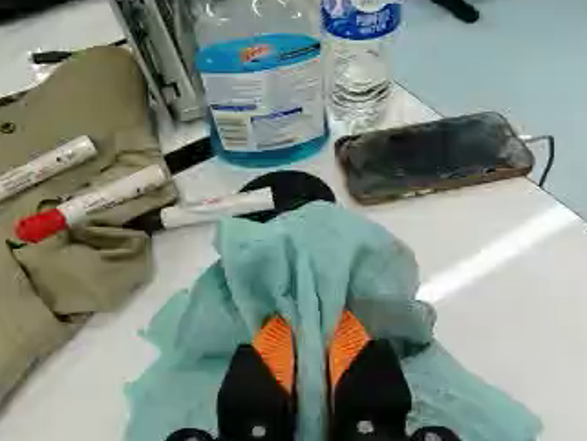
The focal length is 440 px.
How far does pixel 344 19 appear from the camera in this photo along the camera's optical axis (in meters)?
0.345

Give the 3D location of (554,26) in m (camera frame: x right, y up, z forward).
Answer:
(1.188, 0.877, 2.003)

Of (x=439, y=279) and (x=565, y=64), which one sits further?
(x=565, y=64)

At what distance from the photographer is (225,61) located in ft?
1.078

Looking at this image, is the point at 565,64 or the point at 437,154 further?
the point at 565,64

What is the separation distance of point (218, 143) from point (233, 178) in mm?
33

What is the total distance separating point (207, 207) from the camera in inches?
14.08

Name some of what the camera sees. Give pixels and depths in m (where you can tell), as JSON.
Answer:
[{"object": "phone", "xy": [434, 158], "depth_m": 0.381}, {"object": "towel", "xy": [445, 412]}, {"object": "water bottle", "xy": [362, 0]}, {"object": "spray bottle", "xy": [260, 74], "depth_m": 0.336}]

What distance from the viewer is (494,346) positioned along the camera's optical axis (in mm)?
278

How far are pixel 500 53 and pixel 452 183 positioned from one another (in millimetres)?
1834

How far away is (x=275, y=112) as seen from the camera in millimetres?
363

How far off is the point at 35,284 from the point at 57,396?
0.082 m

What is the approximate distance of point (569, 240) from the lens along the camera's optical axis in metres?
0.325

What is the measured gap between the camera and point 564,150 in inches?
58.72

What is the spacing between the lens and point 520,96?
1.712 meters

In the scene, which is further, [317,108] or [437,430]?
[317,108]

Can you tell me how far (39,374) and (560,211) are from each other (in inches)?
16.03

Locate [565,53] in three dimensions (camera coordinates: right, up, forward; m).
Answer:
(1.156, 0.703, 1.862)
